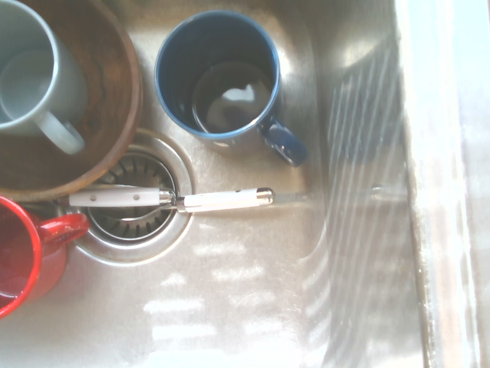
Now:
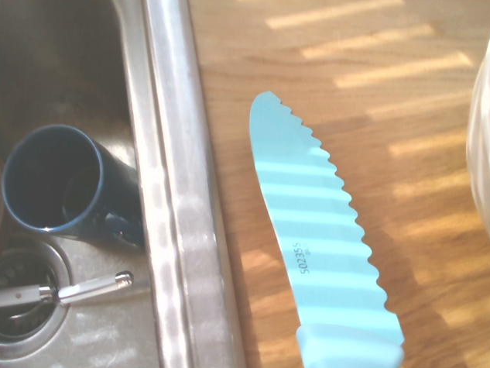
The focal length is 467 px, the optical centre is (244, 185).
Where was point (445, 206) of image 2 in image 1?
out of view
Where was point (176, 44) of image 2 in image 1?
out of view
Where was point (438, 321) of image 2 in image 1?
out of view
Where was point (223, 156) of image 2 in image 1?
out of view
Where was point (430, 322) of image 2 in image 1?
out of view
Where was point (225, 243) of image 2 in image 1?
out of view
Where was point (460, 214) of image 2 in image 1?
out of view
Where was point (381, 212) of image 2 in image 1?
out of view
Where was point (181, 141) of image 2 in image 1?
out of view
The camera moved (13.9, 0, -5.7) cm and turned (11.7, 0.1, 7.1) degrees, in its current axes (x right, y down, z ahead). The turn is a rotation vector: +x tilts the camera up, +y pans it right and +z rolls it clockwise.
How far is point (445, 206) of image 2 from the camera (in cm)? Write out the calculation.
Same point in image 1: out of view, so can't triangulate
Depth by eye ≈ 24.7 cm
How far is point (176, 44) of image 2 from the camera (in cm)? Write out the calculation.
Same point in image 1: out of view, so can't triangulate
Depth by eye ≈ 26.3 cm
